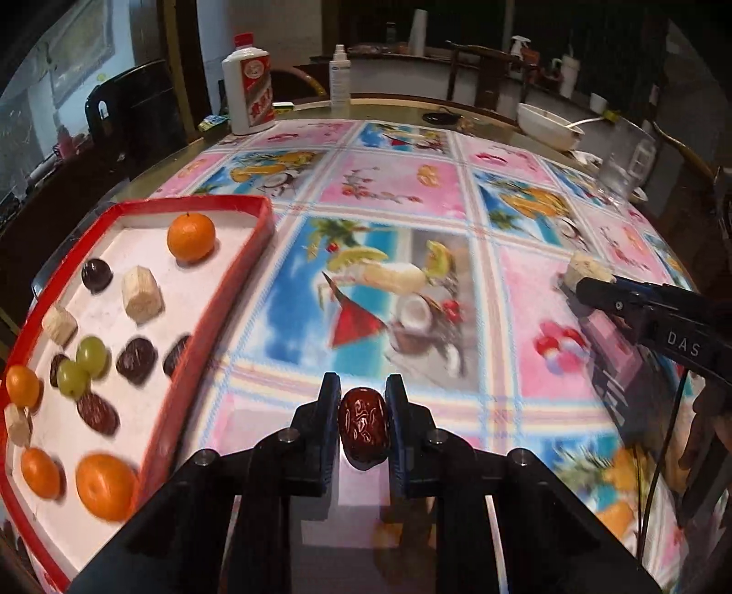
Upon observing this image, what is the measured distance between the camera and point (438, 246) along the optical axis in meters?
0.193

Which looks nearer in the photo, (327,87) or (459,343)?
(459,343)

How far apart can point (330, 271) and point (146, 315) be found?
12.4 cm

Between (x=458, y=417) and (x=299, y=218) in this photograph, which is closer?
(x=458, y=417)

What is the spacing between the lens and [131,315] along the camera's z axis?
13.0cm

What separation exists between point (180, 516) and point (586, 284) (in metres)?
0.226

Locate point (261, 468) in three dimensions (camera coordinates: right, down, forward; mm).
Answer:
(-28, 43, 64)

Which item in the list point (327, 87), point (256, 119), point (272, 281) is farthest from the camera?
point (327, 87)

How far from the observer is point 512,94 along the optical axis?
0.936 m

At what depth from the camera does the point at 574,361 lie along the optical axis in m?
0.137

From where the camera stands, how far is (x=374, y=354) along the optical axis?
5.57 inches

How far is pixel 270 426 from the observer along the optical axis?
117 mm

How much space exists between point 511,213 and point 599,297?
127 millimetres

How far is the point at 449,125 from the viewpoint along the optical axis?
0.403 m

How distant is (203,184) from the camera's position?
259 mm

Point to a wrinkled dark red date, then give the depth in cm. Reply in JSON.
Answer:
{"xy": [364, 427], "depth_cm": 10.0}

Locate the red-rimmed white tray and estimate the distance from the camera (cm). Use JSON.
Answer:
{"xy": [220, 293], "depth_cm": 12.7}

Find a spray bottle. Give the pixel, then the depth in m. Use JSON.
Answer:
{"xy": [340, 76], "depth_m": 0.456}

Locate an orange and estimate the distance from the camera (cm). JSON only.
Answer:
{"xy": [191, 238], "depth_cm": 15.6}

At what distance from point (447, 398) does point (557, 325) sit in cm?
9.7

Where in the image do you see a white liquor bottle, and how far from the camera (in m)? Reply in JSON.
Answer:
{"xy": [250, 89], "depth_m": 0.306}

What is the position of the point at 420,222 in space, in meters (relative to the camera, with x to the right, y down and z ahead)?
(0.044, -0.067, 0.209)
